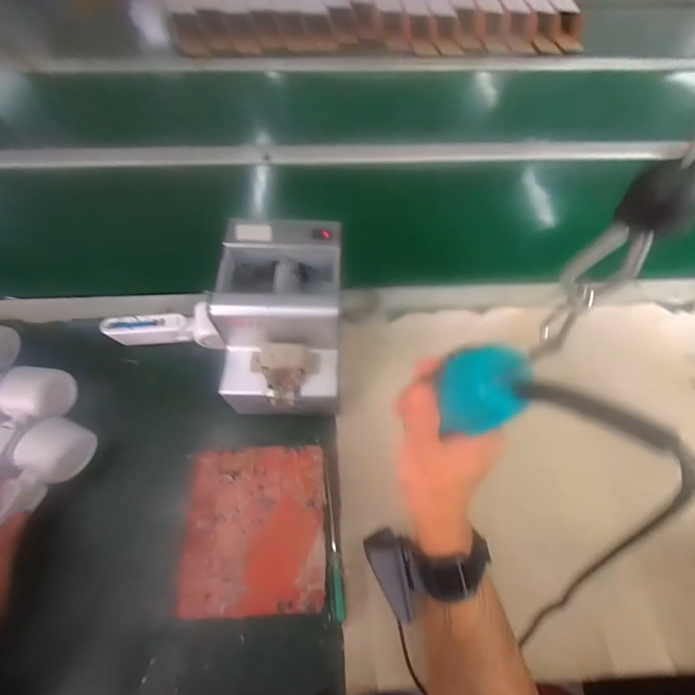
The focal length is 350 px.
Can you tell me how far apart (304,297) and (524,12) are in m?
0.966

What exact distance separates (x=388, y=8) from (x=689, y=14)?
84.0cm

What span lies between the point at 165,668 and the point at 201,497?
147 millimetres

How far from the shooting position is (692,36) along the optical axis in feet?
3.171

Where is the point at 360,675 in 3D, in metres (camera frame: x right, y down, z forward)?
(0.012, 0.296, 0.317)

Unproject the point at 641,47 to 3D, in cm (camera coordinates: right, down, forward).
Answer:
(86.8, -88.7, 103.9)

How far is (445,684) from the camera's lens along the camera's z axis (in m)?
0.273

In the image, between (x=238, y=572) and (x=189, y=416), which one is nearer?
(x=238, y=572)

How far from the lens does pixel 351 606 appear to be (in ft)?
1.118

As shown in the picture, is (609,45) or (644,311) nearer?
(644,311)

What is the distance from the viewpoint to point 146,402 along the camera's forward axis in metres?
0.437

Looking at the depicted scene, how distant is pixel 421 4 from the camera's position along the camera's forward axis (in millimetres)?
849

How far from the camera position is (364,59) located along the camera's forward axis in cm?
91.5

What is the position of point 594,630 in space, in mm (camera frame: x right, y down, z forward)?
(236, 270, 336)

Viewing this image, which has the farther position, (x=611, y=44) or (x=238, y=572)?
(x=611, y=44)

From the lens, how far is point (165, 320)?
428 mm

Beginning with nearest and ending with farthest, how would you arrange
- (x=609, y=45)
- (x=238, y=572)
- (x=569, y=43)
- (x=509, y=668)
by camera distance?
1. (x=509, y=668)
2. (x=238, y=572)
3. (x=569, y=43)
4. (x=609, y=45)

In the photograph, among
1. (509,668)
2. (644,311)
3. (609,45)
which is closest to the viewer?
(509,668)

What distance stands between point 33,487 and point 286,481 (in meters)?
0.247

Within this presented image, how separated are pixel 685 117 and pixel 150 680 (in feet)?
5.162

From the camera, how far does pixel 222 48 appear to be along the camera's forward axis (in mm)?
823

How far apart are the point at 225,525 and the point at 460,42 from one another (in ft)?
3.772

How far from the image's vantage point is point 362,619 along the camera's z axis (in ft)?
1.105
